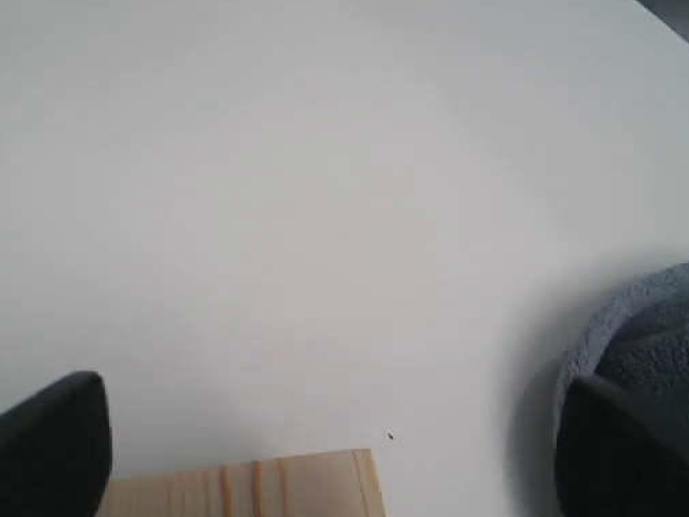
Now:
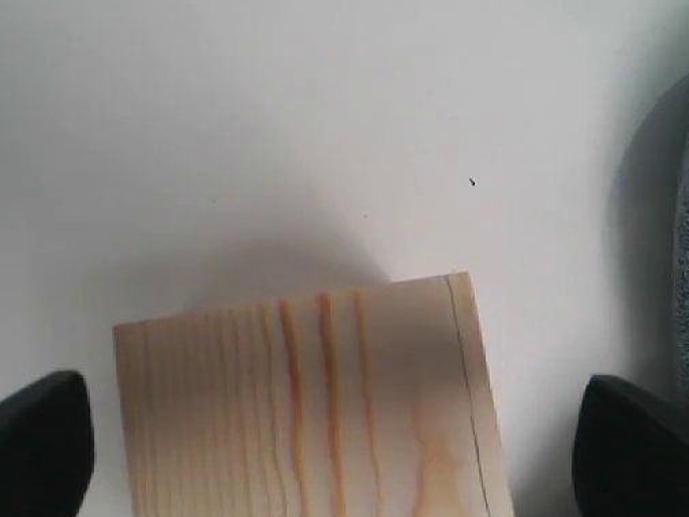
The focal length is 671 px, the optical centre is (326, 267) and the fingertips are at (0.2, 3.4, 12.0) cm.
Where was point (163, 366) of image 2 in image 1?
out of view
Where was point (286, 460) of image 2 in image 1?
out of view
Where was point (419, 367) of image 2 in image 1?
out of view
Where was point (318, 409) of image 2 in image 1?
out of view
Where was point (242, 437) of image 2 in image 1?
out of view
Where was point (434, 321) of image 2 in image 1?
[342, 482]
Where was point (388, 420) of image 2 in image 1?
out of view
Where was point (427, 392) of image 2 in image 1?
out of view
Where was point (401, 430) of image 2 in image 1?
out of view
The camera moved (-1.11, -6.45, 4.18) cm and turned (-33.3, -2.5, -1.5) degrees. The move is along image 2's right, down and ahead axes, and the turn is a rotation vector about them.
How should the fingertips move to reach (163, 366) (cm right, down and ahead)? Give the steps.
Match in image 1: out of view, so can't triangulate
Depth by eye: about 14.2 cm
Right of the camera = (x - centre x) * depth / focal length = (163 - 326) * 14.2 / 671 = -3.4 cm
Down from the camera = (y - centre y) * depth / focal length = (366 - 267) * 14.2 / 671 = 2.1 cm
Offset = (right, down, depth) - fingertips = (-3.4, 2.1, 14.2) - (0.2, 3.4, 12.0) = (-3.6, -1.3, 2.2) cm
Between the fingers? no
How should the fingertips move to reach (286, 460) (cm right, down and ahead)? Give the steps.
Match in image 1: out of view, so can't triangulate
Depth by eye: about 14.2 cm
Right of the camera = (x - centre x) * depth / focal length = (286 - 326) * 14.2 / 671 = -0.8 cm
Down from the camera = (y - centre y) * depth / focal length = (460 - 267) * 14.2 / 671 = 4.1 cm
Offset = (right, down, depth) - fingertips = (-0.8, 4.1, 14.2) - (0.2, 3.4, 12.0) = (-1.0, 0.7, 2.2) cm
Between the fingers? no
